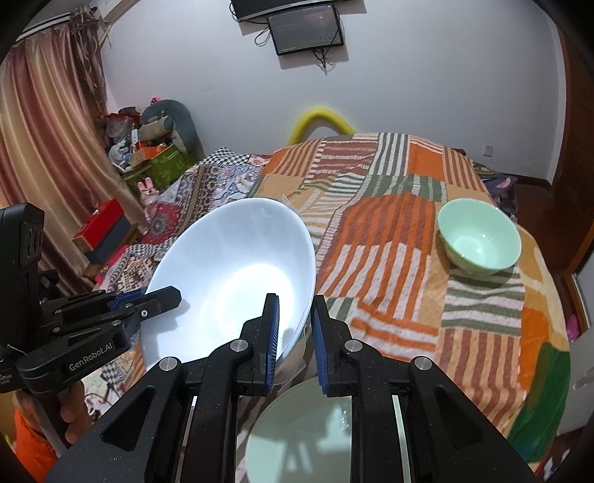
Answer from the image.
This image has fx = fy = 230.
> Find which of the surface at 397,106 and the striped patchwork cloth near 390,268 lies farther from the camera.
The surface at 397,106
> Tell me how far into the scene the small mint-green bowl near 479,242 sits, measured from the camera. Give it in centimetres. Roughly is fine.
28 cm
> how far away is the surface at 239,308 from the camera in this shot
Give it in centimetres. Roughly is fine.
17 cm
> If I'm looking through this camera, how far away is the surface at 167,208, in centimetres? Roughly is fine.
87 cm
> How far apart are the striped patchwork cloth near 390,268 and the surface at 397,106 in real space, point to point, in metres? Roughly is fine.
1.35 m
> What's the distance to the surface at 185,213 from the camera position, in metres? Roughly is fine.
0.88 m
